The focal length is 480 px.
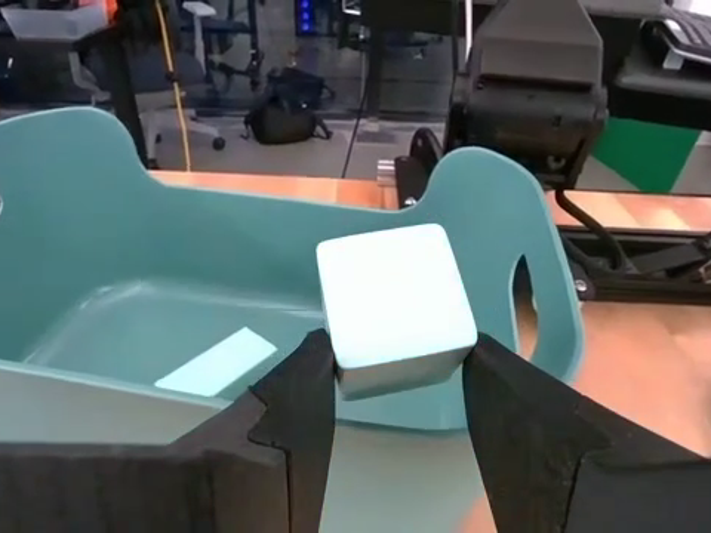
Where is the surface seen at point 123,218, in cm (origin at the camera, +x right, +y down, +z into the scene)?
(-14.6, -3.0, 30.2)

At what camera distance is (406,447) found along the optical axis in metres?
0.123

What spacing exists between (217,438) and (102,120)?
27.0 centimetres

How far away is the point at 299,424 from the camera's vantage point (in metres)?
0.067

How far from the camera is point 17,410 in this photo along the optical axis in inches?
5.34

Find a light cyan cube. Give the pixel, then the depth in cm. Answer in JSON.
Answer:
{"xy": [396, 308], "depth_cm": 10.2}

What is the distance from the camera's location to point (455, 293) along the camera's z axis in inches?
4.10

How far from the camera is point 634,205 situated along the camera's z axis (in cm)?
45.5

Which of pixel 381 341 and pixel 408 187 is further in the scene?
pixel 408 187

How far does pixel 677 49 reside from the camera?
2.025 feet

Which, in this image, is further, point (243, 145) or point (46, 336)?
point (243, 145)

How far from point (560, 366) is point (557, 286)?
1.34 inches

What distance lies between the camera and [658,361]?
0.290 meters

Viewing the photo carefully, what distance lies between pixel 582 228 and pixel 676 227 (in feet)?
0.396

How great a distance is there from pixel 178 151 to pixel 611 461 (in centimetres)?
255.1

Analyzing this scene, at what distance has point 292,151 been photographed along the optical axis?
2.521m

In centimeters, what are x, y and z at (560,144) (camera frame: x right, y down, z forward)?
(11.1, -6.6, 25.9)

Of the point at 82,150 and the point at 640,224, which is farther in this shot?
the point at 640,224
